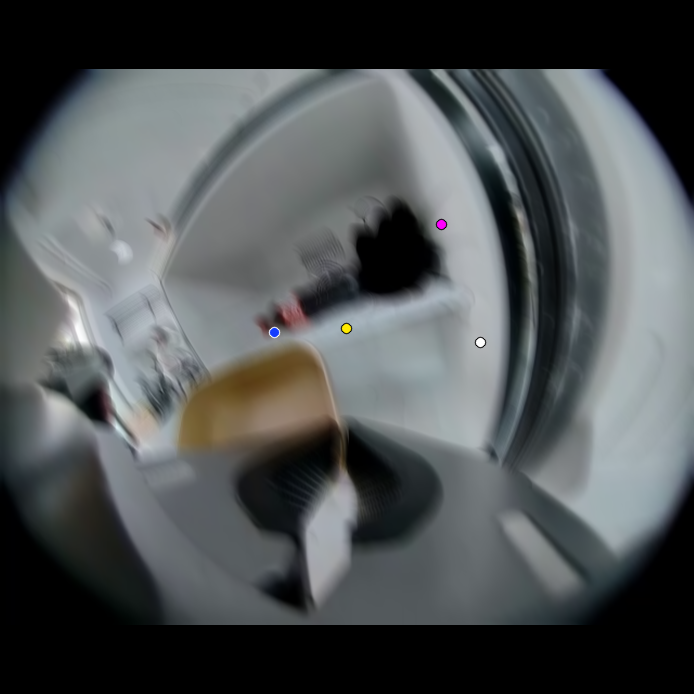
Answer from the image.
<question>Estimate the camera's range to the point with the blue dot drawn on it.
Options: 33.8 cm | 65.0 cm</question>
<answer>33.8 cm</answer>
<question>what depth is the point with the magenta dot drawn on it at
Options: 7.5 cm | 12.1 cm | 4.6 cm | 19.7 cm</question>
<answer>12.1 cm</answer>
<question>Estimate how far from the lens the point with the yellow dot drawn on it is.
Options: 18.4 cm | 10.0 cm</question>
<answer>18.4 cm</answer>
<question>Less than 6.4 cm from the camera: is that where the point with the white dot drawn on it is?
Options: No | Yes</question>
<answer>No</answer>
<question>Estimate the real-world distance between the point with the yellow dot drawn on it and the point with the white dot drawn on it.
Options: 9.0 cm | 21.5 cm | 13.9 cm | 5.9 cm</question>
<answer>13.9 cm</answer>
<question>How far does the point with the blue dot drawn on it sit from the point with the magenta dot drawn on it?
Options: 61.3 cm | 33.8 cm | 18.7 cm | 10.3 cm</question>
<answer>33.8 cm</answer>
